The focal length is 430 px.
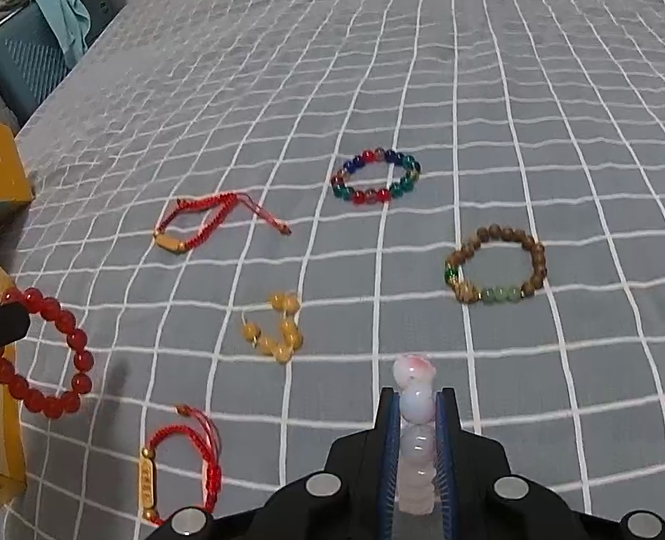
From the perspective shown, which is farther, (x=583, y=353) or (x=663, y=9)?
(x=663, y=9)

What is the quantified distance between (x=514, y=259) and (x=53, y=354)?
357 millimetres

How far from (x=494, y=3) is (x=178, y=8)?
72.5 centimetres

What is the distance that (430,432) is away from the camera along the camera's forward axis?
11.2cm

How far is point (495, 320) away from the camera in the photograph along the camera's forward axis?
22.1 cm

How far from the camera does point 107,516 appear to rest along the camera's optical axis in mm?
211

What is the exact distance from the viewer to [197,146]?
1.418ft

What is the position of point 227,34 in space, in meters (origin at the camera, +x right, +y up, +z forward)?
(-0.208, 0.420, 0.682)

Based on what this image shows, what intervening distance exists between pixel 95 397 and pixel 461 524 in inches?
11.17

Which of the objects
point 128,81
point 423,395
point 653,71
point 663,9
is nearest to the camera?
point 423,395

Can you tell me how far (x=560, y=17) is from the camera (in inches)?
19.12

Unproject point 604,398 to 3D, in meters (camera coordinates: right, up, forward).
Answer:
(0.134, -0.064, 0.178)

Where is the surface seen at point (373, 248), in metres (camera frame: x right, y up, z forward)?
(0.026, 0.013, 0.276)

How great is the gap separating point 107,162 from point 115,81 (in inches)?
13.60

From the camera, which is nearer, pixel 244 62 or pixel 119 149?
pixel 119 149

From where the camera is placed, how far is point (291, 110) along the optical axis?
1.406ft

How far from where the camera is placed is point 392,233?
0.281 m

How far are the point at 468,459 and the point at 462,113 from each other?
345 millimetres

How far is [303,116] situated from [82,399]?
1.051ft

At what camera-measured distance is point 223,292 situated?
0.288 meters

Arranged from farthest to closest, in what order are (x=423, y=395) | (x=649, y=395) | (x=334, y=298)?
(x=334, y=298) > (x=649, y=395) > (x=423, y=395)

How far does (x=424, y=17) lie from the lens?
0.538m

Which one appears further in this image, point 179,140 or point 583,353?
point 179,140
